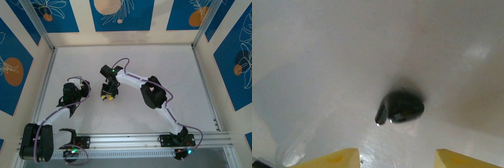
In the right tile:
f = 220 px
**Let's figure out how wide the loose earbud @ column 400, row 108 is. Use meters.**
0.015 meters

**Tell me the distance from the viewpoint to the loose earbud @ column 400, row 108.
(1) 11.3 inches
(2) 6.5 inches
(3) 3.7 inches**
3

